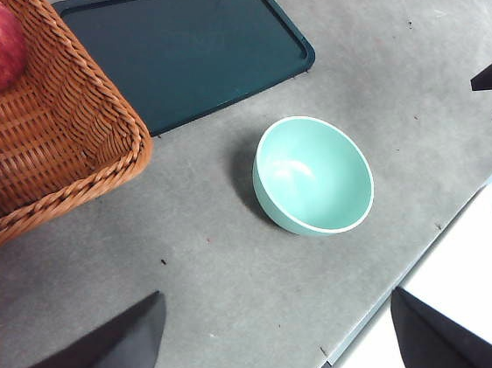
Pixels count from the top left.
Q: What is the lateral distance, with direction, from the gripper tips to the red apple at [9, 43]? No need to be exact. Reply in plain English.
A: Compared with the fingertips, the red apple at [9, 43] sits off to the side by 19 centimeters to the left.
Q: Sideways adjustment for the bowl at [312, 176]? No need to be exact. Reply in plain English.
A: With respect to the gripper tips, the lateral displacement of the bowl at [312, 176] is 3 centimeters to the right.
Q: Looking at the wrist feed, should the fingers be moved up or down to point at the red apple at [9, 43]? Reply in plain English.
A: Aiming the end effector at the red apple at [9, 43] requires, in the camera image, a move up.
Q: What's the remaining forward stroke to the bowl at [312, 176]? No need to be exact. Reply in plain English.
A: The fingertips would draw level with the bowl at [312, 176] after a forward move of 30 centimeters.
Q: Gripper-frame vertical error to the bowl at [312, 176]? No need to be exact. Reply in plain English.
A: The TCP, moving up or down in the tool frame to center on the bowl at [312, 176], needs to go 5 centimeters down.
